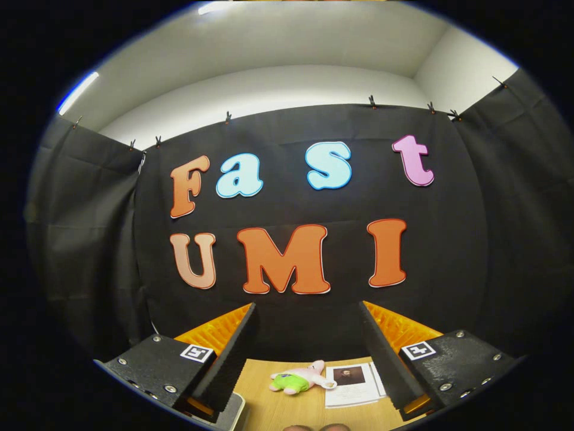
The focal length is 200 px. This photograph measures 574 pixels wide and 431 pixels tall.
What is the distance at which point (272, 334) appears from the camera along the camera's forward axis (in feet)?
2.333

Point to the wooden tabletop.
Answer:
(280, 410)

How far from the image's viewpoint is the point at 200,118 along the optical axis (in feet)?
4.035

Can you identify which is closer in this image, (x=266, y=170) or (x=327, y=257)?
(x=327, y=257)

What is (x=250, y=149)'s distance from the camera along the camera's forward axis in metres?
0.915

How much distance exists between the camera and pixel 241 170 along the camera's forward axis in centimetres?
89.2

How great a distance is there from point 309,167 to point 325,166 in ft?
0.228

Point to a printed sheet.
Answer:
[353, 386]

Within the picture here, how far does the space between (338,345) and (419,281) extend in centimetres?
47.1

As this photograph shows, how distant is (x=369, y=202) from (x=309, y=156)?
1.133ft

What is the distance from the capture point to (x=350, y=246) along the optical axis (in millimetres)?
722

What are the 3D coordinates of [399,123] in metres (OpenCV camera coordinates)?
(0.566, -0.566, 0.791)

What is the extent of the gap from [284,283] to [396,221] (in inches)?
21.18

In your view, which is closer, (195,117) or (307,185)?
(307,185)

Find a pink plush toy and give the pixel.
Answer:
[299,379]

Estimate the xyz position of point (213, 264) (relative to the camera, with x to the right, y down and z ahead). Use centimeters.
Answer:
(-34.6, 25.5, 83.7)

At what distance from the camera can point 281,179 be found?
83.6 cm

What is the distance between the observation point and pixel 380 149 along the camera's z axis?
0.776 meters

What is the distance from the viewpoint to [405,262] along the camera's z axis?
662mm
